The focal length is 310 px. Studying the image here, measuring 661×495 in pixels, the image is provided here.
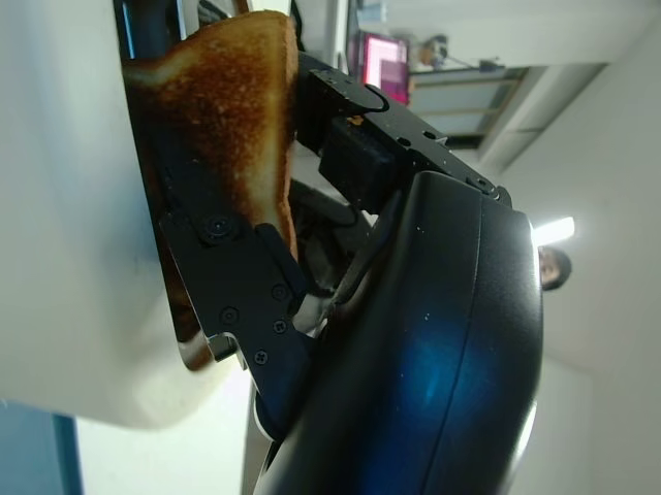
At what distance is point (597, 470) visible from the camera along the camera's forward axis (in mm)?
2414

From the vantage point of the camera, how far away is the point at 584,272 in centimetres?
277.0

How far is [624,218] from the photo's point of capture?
243.9 cm

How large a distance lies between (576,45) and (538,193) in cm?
148.4

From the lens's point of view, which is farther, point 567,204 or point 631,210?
point 567,204

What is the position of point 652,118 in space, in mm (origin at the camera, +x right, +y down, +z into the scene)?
(2482, -928, 2213)

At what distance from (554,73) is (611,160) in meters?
0.878

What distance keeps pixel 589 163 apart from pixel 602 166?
5.85 inches

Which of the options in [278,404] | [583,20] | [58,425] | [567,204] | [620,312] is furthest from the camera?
[567,204]

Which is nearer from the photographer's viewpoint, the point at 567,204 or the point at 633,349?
the point at 633,349

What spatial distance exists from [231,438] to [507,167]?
4.500 m

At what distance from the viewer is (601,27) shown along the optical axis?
84.67 inches

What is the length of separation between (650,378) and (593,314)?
622 mm

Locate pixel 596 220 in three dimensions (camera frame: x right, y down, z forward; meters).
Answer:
(2.424, -0.193, 2.679)

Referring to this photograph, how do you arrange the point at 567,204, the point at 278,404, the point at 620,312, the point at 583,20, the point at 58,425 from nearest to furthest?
the point at 278,404
the point at 58,425
the point at 583,20
the point at 620,312
the point at 567,204

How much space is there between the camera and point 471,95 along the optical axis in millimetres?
3229

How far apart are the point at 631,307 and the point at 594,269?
0.430 meters

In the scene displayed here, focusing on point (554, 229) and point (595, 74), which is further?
point (554, 229)

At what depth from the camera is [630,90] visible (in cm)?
237.4

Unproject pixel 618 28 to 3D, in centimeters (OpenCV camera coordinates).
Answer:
(217.2, -155.8, 214.0)

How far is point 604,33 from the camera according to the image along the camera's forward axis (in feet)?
7.223

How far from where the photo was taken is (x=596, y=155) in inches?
105.83

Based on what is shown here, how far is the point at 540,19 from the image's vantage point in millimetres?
2167
